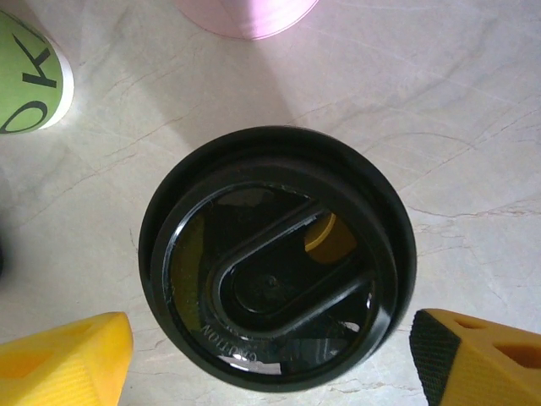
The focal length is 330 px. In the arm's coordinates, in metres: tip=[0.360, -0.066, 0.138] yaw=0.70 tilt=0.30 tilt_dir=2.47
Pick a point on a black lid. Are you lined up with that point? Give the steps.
Black lid: pixel (275, 258)
Going straight down, the gripper lands at: (272, 323)
Offset right in the picture ≈ 0.000 m
Offset up in the picture ≈ 0.019 m
Picture right, in the arm's axes = (cos(yaw), sin(yaw)) = (cos(0.70), sin(0.70)) = (0.765, 0.644)
Picture up, in the arm's axes = (-sin(yaw), cos(yaw)) = (-0.644, 0.765)
Move = offset right * picture right + offset up * picture up = 0.000 * (0.765, 0.644) + 0.019 * (-0.644, 0.765) = (-0.012, 0.015) m
Goal = tip + move = (0.360, -0.066) + (-0.012, 0.015) = (0.348, -0.051) m
Length of the move = sqrt((-0.012)^2 + 0.015^2) = 0.019 m
Lined up (within 0.02 m)? 0.019 < 0.02, so yes
